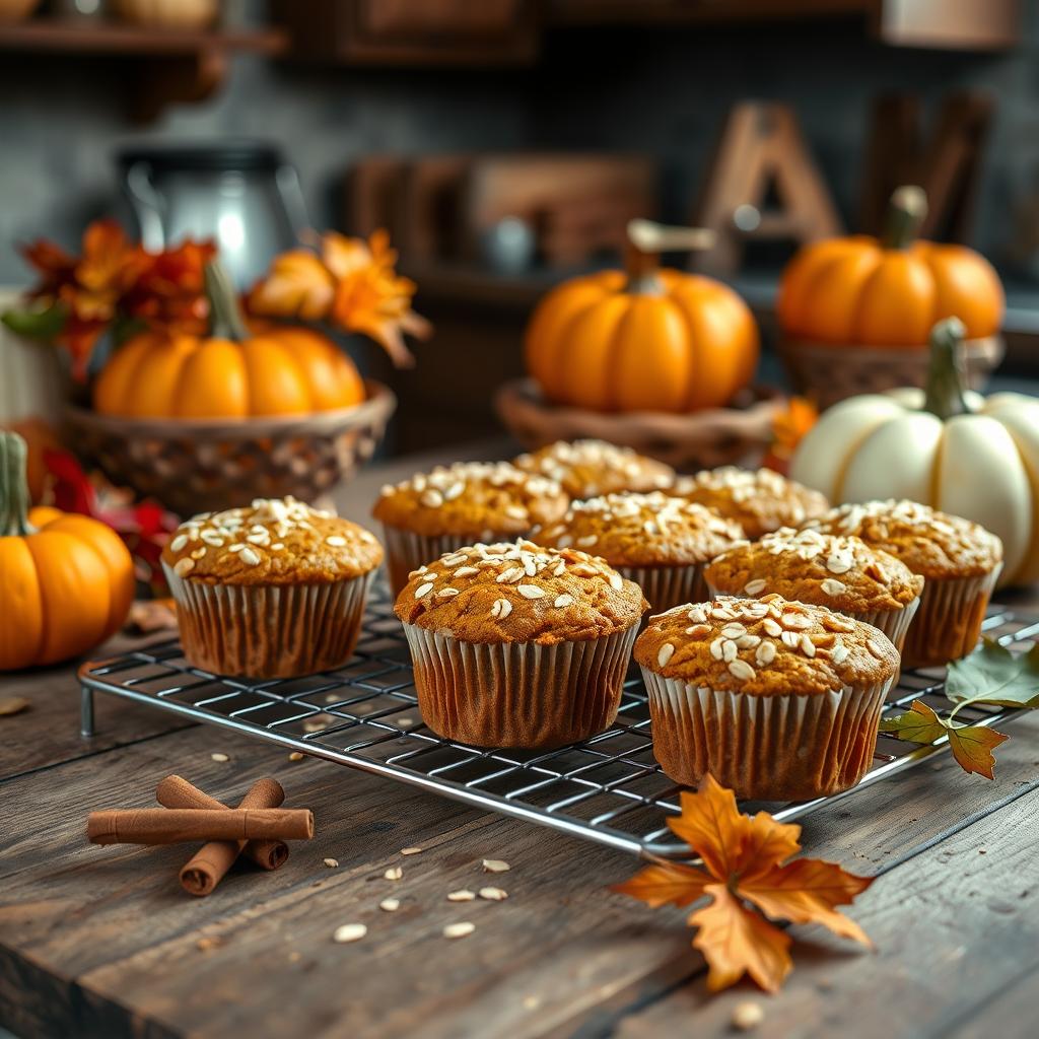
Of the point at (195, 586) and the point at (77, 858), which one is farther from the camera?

the point at (195, 586)

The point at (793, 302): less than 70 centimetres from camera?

no

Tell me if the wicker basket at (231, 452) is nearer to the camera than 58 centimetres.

no

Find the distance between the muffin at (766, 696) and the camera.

roughly 67.3 centimetres

